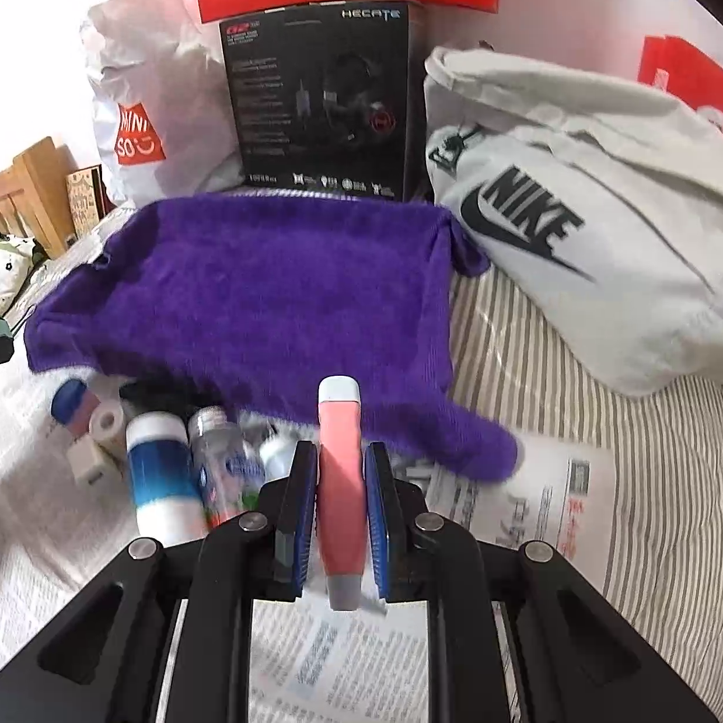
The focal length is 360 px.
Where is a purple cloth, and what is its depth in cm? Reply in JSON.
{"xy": [263, 290], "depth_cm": 28.5}
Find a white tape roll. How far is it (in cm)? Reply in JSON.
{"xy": [108, 423], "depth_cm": 19.1}
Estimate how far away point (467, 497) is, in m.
0.18
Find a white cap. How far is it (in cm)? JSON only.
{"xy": [339, 390], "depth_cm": 13.0}
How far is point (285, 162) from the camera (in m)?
0.38
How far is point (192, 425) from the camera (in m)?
0.18
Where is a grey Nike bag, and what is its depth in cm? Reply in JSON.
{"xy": [595, 215], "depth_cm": 17.6}
